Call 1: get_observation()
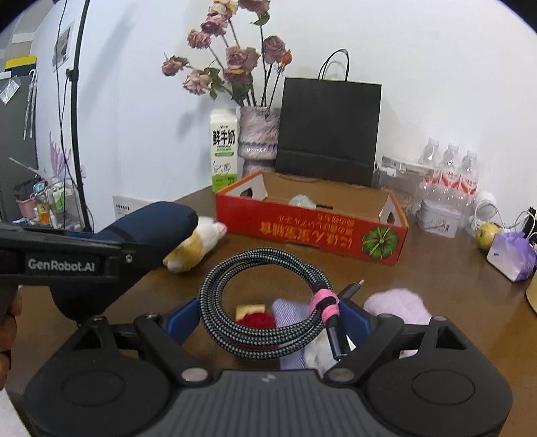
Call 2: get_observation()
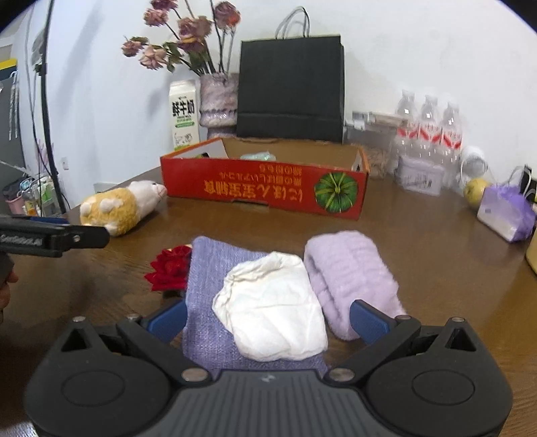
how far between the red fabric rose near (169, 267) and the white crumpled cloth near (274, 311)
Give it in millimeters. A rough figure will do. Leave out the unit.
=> 91
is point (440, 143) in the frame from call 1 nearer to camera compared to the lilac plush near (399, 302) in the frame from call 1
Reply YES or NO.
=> NO.
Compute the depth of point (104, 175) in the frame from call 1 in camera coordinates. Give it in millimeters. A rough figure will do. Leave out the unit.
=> 1149
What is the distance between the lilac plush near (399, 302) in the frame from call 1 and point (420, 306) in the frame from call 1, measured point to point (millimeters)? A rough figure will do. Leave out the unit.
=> 28
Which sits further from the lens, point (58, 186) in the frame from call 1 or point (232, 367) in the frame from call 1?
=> point (58, 186) in the frame from call 1
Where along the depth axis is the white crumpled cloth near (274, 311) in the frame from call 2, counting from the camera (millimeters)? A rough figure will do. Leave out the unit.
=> 170
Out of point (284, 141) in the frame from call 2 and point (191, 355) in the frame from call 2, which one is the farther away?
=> point (284, 141) in the frame from call 2
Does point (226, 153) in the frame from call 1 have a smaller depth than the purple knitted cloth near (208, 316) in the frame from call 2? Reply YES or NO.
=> NO.
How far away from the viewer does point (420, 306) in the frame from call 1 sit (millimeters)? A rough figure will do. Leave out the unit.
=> 224
